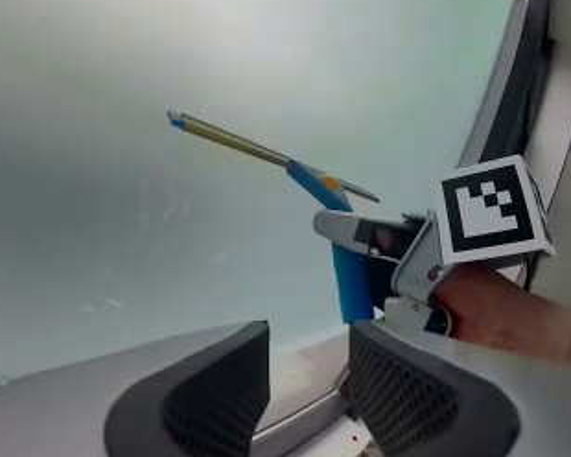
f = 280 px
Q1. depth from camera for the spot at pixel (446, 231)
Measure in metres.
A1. 0.167 m

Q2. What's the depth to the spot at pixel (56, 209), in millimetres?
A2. 172 mm

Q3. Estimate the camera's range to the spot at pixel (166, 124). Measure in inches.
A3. 7.7 in

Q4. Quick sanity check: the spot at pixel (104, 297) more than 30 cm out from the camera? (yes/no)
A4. no

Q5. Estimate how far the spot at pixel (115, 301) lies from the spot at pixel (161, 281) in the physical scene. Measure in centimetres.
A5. 4.7 cm

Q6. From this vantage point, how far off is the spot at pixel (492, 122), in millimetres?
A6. 669 mm

